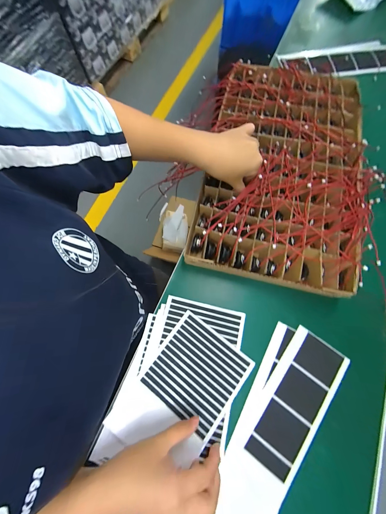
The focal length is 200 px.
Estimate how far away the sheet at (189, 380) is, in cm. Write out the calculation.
Opposite edges: (226, 340), (170, 411)
Real size ≈ 13.0 cm
Apparent size = √((226 - 170)² + (411 - 340)²) = 90 px
Distance = focal length × real size / apparent size = 200 × 13.0 / 90 = 28.9 cm
